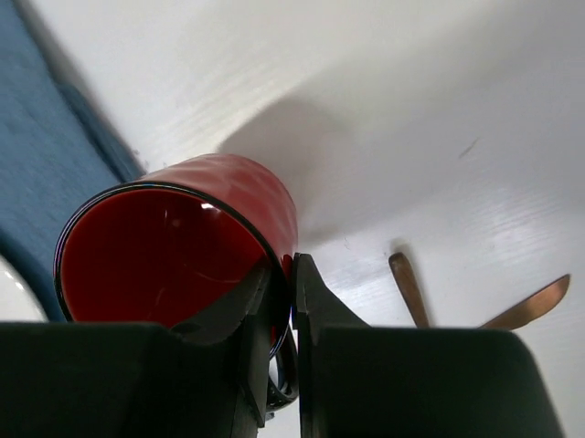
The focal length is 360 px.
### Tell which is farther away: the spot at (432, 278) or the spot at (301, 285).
the spot at (432, 278)

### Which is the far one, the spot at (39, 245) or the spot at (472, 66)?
the spot at (39, 245)

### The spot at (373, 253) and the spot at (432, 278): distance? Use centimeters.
3.9 centimetres

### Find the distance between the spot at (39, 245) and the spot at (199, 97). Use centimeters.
18.5 centimetres

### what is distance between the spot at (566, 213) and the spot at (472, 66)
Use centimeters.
9.3 centimetres

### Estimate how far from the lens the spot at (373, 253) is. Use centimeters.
22.2 centimetres

